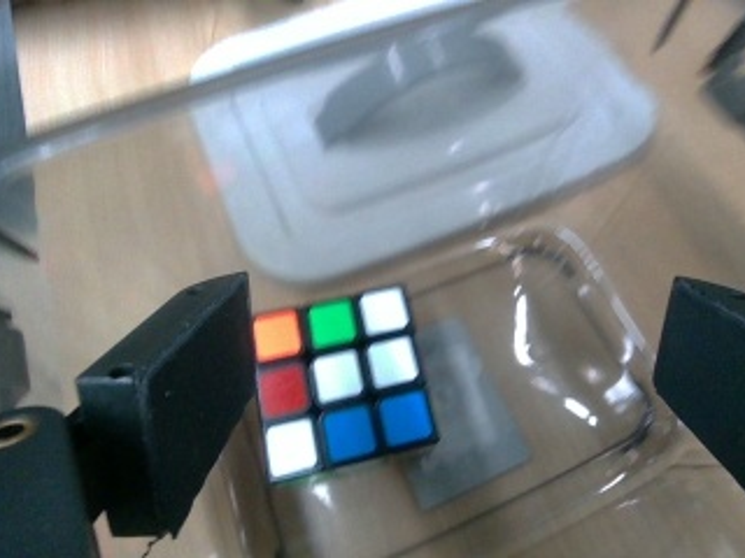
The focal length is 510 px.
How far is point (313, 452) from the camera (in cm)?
15.8
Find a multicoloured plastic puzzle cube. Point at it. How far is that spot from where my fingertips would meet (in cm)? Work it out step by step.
Where the fingertips would meet: at (444, 308), depth ≈ 11.2 cm
Multicoloured plastic puzzle cube: at (341, 377), depth ≈ 16.8 cm
Forward = object depth − fingertip depth = 16.8 − 11.2 = 5.6 cm
Right of the fingertips ≈ -3.0 cm
Down from the fingertips ≈ 2.6 cm
Distance = √(forward² + right² + down²) = √(5.6² + (-3.0)² + 2.6²) = 6.9 cm
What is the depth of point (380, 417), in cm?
16.3
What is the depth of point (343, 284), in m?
0.248
